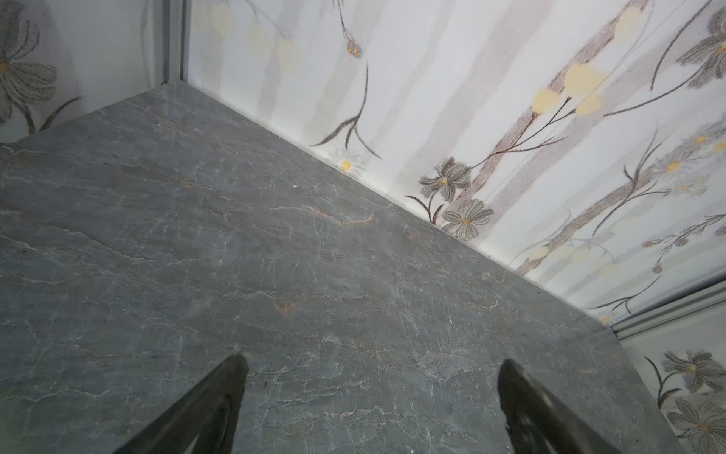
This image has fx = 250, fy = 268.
From where the picture was taken, the spot at pixel (328, 393) is about 233 mm away.
The camera sees the spot at pixel (323, 318) at a depth of 275 mm.
From the look of it, the spot at pixel (183, 366) is 193 mm from the camera.
How much farther the spot at pixel (593, 357) is than the spot at pixel (424, 52) from the camera: 139 mm.
